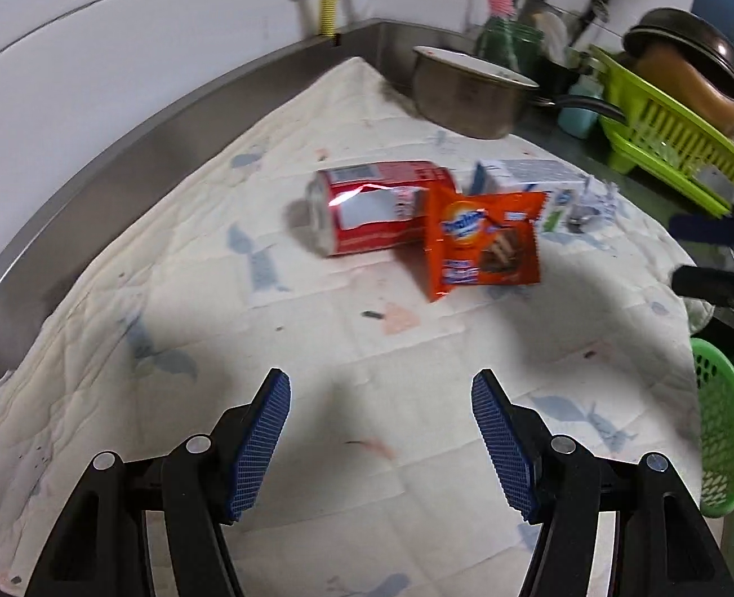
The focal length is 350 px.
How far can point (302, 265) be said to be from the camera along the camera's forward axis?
0.876 ft

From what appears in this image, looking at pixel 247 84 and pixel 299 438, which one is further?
pixel 247 84

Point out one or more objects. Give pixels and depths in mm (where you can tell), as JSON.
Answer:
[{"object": "white-blue carton", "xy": [536, 181], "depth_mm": 258}, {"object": "quilted cloth", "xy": [152, 328], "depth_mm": 219}, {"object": "red soda can", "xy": [378, 209], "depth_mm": 239}, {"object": "crumpled clear wrapper", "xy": [595, 203]}]

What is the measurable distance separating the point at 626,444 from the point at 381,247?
0.251 meters

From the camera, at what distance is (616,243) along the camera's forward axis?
1.050ft

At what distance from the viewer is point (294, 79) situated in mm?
325

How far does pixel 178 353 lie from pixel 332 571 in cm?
17.0

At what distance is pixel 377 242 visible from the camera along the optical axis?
25.9cm

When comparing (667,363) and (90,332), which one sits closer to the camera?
(90,332)

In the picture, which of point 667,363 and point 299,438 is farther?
point 667,363

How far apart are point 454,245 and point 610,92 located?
1.598ft

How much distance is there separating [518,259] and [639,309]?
0.506 feet

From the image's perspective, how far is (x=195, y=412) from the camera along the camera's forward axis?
7.55 inches

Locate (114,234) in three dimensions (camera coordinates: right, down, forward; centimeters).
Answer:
(-17.5, -4.2, 19.0)

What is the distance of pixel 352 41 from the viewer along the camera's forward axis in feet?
1.329

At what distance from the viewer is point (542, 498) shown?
0.061 m

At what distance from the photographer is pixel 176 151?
0.721 feet

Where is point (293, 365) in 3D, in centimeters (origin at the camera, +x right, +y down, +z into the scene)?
(-4.8, 4.3, 22.0)
